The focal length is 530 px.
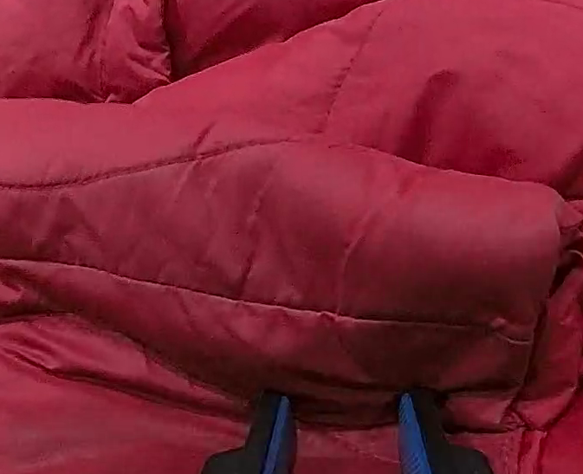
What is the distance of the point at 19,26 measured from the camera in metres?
0.24

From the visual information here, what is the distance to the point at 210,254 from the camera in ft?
0.35

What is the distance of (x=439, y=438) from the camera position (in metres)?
0.09

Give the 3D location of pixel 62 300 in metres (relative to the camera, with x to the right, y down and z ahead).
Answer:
(-0.056, 0.015, 0.121)

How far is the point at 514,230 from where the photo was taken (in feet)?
0.28

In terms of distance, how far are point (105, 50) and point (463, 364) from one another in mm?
211

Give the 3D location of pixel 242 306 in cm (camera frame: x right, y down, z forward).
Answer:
(-1.0, 1.4, 10.6)

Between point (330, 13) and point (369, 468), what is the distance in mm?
174

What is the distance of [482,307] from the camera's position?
0.09m

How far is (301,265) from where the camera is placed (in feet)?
0.33

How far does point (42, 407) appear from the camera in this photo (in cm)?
11.4

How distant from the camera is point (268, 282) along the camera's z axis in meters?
0.10

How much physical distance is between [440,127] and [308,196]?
37mm

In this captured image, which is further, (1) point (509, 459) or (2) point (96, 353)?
(2) point (96, 353)

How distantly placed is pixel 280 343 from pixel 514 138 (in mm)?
65

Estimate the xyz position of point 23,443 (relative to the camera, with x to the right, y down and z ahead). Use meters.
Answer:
(-0.064, 0.047, 0.108)

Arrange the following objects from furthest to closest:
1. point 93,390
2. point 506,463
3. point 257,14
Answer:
1. point 257,14
2. point 93,390
3. point 506,463

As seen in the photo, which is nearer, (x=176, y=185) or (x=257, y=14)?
(x=176, y=185)

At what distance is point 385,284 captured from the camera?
9.4cm

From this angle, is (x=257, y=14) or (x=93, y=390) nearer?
(x=93, y=390)

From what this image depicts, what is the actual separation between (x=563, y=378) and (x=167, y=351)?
84mm

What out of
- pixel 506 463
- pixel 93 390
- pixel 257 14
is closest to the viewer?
pixel 506 463
